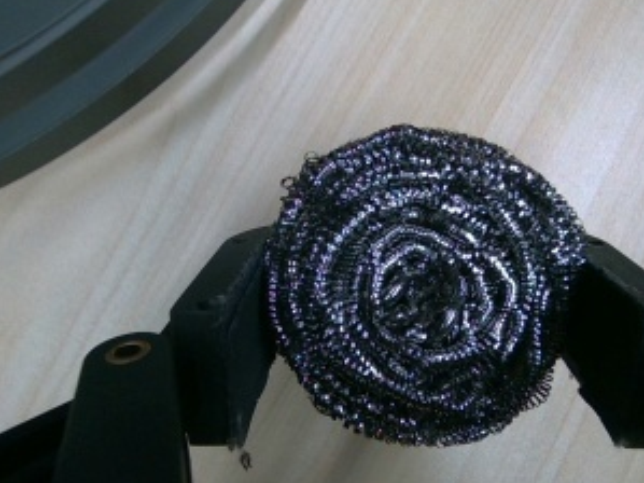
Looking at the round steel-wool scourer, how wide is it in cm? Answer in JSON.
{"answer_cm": 5.4}
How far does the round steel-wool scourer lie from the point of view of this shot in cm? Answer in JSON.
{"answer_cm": 8.0}
